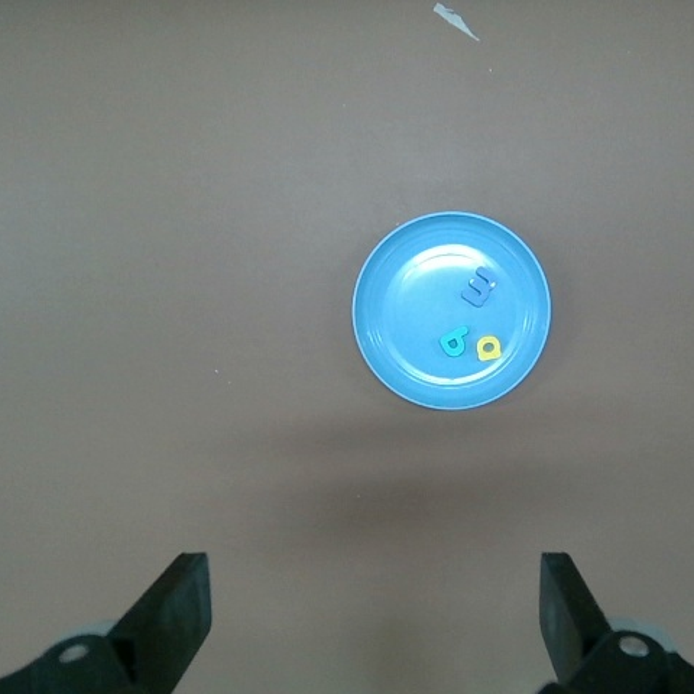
<question>How much should the hand move in the plane normal to the approach direction to point right at the blue plate at column 451, row 297? No need to be exact.</question>
<answer>50 millimetres right, 83 millimetres up</answer>
<question>How much reach is still needed along the approach axis to get level with the blue plate at column 451, row 297? No need to be exact.</question>
<answer>419 millimetres</answer>
